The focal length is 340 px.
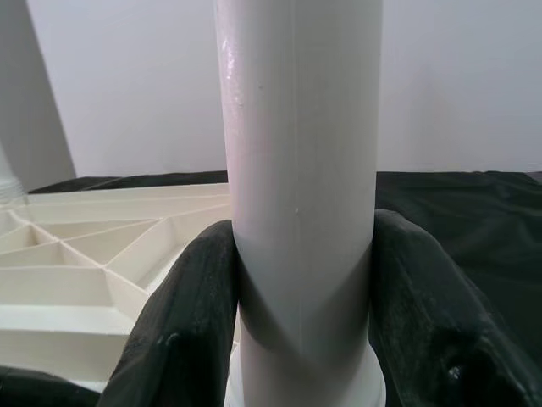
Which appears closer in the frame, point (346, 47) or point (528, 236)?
point (346, 47)

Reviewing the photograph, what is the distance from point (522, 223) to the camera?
0.328 metres

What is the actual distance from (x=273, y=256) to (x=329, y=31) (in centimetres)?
4.7

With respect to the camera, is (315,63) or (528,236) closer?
(315,63)

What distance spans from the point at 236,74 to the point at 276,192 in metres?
0.026

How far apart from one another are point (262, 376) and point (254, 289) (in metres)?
0.025

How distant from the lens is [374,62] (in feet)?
0.233

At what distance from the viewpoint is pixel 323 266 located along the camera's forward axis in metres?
0.073

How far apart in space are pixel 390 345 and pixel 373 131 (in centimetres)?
4.5

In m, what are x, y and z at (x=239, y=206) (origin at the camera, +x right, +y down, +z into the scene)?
(-0.007, 0.002, 0.079)

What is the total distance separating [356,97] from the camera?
69 mm

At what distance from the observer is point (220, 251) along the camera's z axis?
0.252 feet

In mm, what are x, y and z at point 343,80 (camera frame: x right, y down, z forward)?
(14, -23, 67)

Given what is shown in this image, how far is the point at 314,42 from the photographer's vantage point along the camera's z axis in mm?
65

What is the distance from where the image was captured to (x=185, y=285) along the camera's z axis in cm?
6.6

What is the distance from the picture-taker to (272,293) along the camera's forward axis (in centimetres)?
7.7

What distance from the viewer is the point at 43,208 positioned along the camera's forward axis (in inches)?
17.17

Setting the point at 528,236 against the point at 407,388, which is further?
the point at 528,236

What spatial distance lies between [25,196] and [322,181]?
0.531 m

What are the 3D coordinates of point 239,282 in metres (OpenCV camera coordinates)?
(-0.008, 0.020, 0.084)
